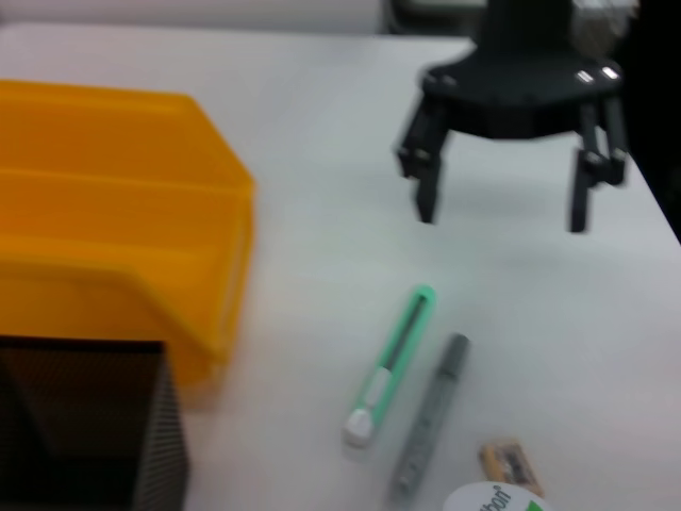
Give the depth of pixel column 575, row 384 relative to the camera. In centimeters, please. 38.9 centimeters
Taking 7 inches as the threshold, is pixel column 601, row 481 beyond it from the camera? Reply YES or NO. YES
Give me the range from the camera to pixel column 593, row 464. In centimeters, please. 35.5 centimeters
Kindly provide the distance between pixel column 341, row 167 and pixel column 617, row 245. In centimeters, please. 21.2 centimeters
